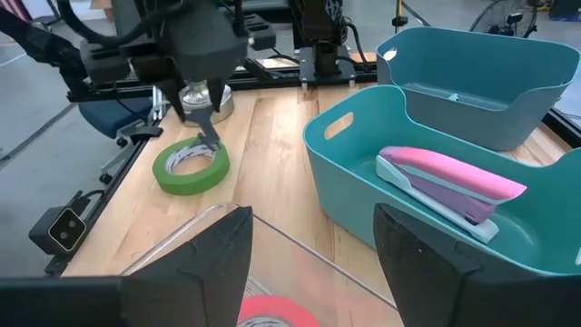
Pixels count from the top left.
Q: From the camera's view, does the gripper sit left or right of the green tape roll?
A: right
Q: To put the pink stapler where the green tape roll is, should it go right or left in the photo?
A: left
